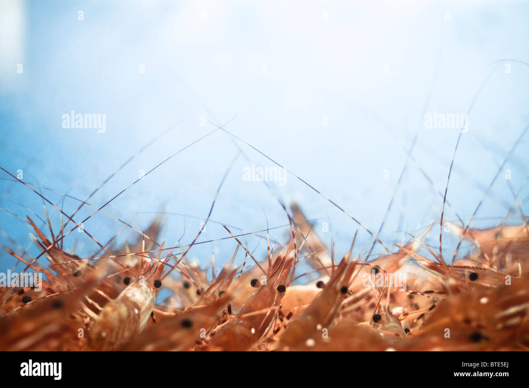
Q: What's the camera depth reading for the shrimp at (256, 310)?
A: 26.7 centimeters.
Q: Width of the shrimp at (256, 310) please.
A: 2.1 centimeters.
